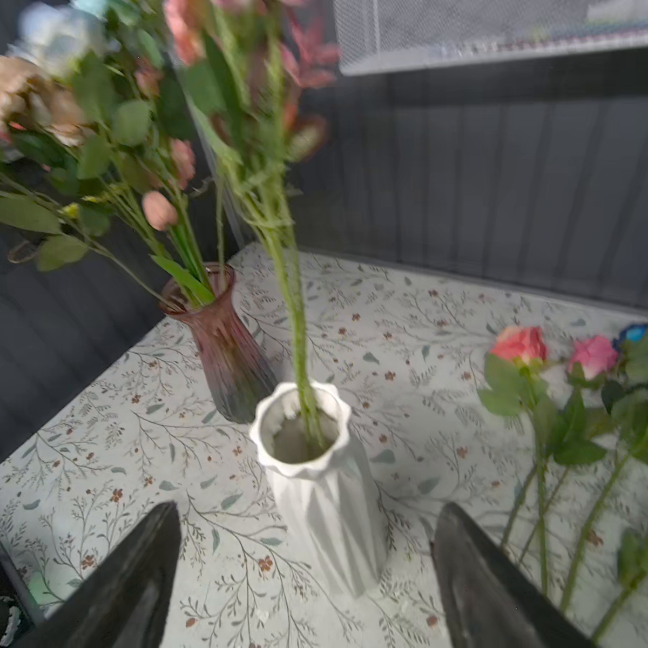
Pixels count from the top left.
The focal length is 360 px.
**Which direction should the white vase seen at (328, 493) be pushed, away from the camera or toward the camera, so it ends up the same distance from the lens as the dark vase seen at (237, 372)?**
away from the camera

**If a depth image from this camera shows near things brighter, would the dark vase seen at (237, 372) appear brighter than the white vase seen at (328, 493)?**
no

